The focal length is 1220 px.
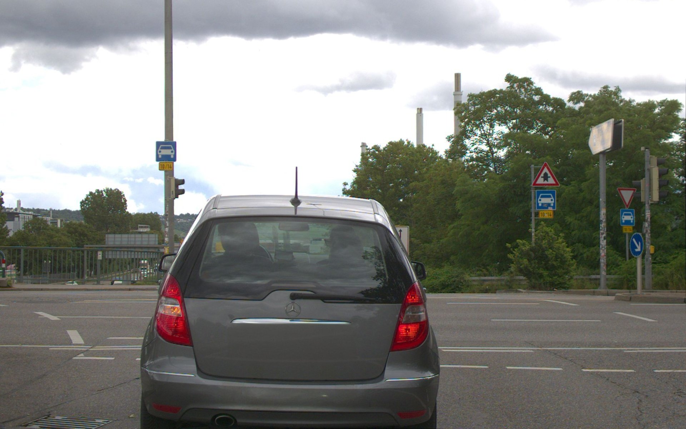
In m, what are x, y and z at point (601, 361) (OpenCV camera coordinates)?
(2.63, 1.52, 12.38)

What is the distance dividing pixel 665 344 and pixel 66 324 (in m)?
7.19

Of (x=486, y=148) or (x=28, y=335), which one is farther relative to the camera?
(x=486, y=148)

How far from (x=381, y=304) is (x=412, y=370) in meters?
0.40

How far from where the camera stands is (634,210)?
4358 cm

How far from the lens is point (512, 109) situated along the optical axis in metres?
69.0

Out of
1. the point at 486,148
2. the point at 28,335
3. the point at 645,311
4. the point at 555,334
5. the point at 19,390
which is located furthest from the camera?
the point at 486,148

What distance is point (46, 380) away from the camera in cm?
1016

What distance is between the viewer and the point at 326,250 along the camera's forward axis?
6653 millimetres

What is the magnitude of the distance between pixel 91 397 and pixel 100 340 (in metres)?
4.05

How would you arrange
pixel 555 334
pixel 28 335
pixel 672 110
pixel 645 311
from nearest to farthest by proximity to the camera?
1. pixel 28 335
2. pixel 555 334
3. pixel 645 311
4. pixel 672 110

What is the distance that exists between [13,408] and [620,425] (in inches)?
173

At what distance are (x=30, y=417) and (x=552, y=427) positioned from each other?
3.67 metres

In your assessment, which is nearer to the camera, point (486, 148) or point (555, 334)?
point (555, 334)

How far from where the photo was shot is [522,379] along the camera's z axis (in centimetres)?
1110

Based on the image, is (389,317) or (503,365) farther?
(503,365)

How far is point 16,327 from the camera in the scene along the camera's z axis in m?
14.9

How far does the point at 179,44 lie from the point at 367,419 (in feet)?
108

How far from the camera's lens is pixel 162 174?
35.2 meters

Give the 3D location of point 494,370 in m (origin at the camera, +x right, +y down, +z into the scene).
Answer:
(1.44, 1.50, 11.49)

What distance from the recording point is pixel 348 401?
6434mm

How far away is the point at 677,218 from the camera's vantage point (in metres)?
44.3

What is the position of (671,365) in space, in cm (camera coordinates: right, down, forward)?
(331, 154, 1226)
